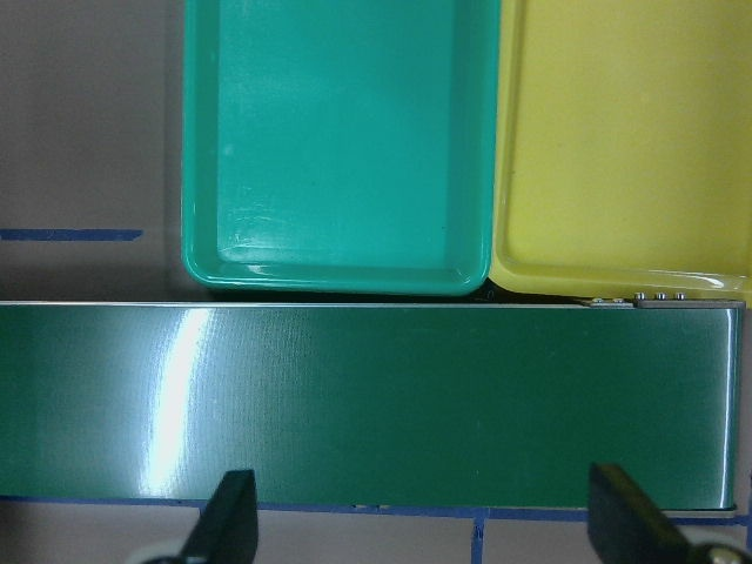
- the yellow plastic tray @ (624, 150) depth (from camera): 45.3 centimeters
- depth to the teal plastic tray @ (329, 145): 45.9 centimeters
